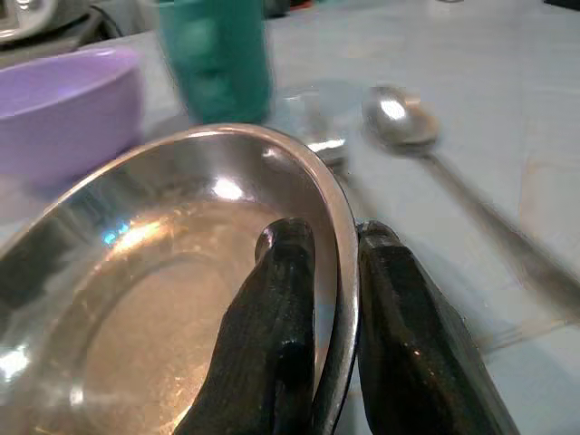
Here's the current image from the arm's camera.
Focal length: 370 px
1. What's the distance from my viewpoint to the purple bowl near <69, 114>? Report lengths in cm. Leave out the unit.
21.1
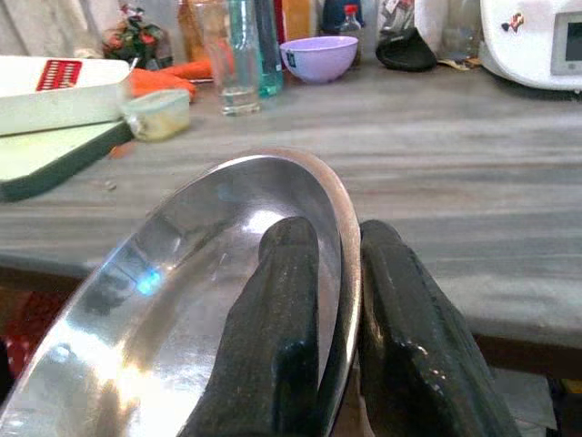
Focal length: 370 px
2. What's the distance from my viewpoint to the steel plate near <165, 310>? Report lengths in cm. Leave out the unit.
18.3
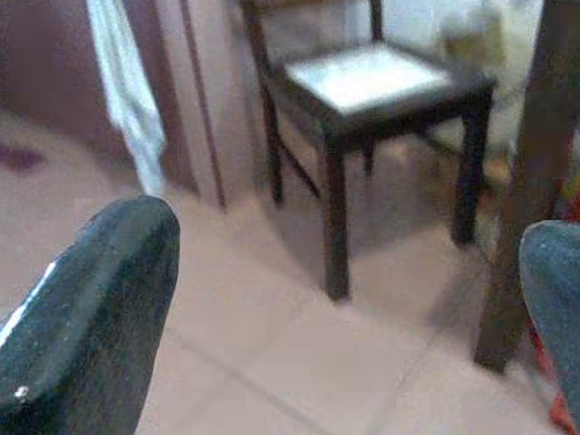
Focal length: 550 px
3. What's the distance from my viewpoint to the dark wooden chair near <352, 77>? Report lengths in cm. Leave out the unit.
108.7
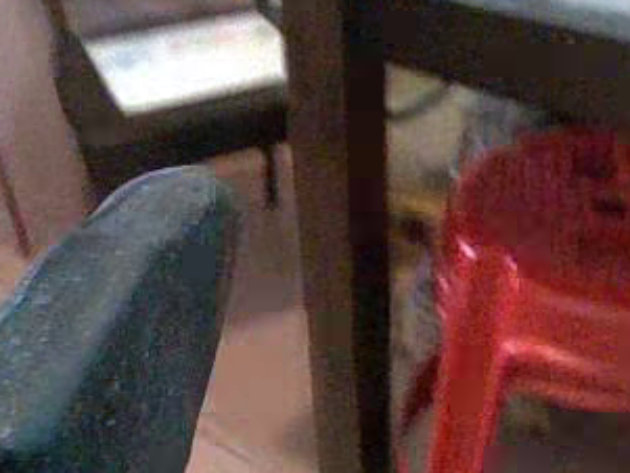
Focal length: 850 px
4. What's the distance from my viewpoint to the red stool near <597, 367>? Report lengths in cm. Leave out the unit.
65.7
